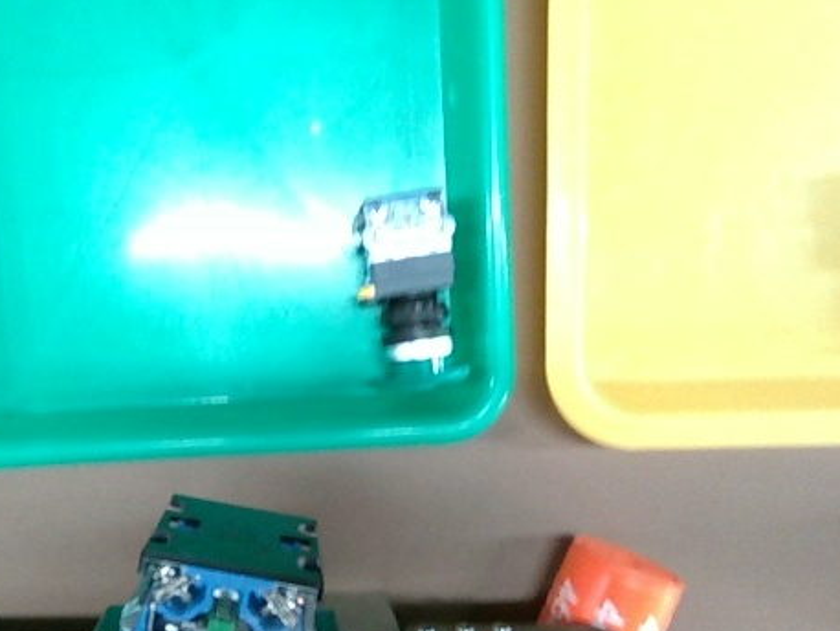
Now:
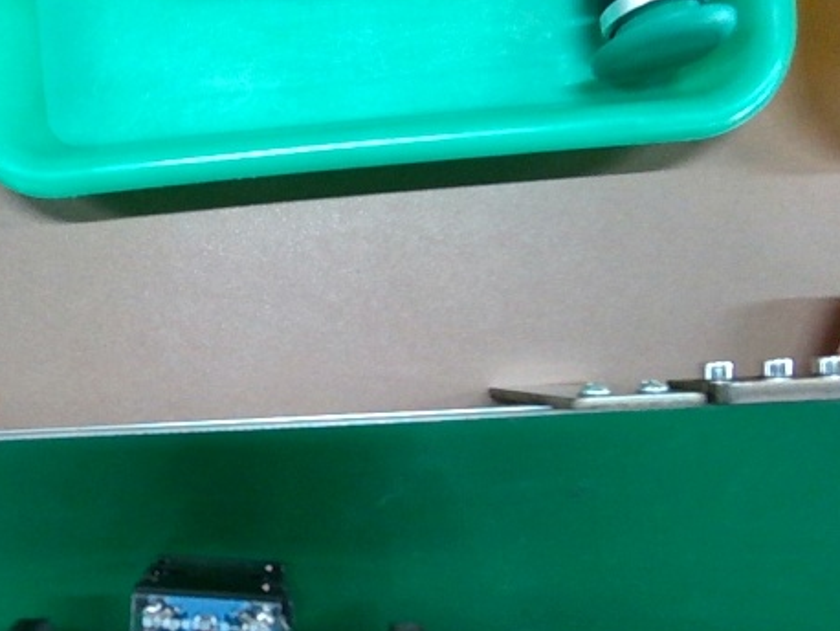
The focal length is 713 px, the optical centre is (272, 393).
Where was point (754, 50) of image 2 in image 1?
[488, 382]
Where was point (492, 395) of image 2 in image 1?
hidden
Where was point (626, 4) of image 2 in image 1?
[398, 355]
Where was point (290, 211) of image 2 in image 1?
[168, 465]
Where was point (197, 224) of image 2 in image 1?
[100, 472]
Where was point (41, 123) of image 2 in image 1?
out of view
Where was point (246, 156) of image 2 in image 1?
[128, 449]
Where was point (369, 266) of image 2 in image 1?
hidden
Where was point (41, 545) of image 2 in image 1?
out of view
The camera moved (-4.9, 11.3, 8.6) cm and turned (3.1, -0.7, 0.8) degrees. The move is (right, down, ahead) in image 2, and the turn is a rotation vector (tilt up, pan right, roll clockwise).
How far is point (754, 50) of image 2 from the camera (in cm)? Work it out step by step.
In image 1: (488, 382)
Lens distortion: small
With the camera's turn undone = (488, 382) rotated by (-3.1, 0.7, -0.8) degrees = (498, 418)
Disparity in y = 418 - 50 = 368 px
Pixels from centre = 418 - 393 = 25 px
Depth = (focal length * move down - pixels from centre * move ahead) / disparity = (713 * 11.3 - 25 * 8.6) / 368 = (8056.9 - 215) / 368 = 7841.9 / 368 = 21.3 cm
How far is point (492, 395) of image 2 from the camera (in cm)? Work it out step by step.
In image 1: hidden, so can't triangulate
Depth: about 24.0 cm
